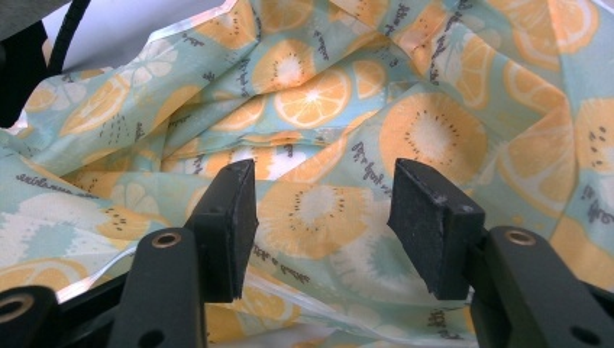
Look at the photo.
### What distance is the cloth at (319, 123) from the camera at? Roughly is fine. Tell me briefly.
Roughly 19 cm from the viewpoint.

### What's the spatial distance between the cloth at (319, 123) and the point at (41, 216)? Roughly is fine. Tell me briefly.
Somewhere around 14 cm.

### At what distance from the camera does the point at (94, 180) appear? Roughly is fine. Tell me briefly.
Maybe 18 cm.

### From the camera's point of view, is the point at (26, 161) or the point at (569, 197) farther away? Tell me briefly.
The point at (26, 161) is the more distant one.

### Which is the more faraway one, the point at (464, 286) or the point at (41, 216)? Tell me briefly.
I'd go with the point at (41, 216).

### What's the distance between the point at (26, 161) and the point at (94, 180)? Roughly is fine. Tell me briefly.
Best guess: 4 cm.

